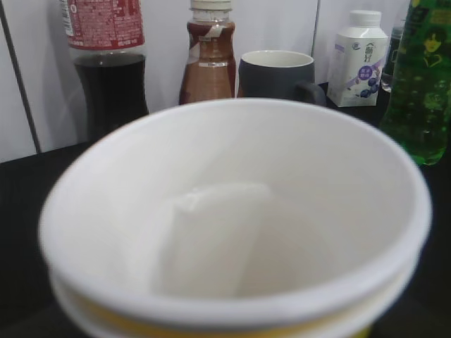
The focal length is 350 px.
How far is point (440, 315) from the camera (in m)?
0.182
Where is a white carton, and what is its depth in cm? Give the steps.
Position in the image: (355, 60)
Opposite edges: (333, 54), (383, 64)
Span in the image = sqrt((383 - 333)**2 + (64 - 54)**2) = 51 px
Actual span ~ 6.2 cm
Depth = focal length * actual span / span in the image = 350 * 6.2 / 51 = 42.5 cm
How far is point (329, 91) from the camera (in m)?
0.487
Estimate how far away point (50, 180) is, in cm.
29.0
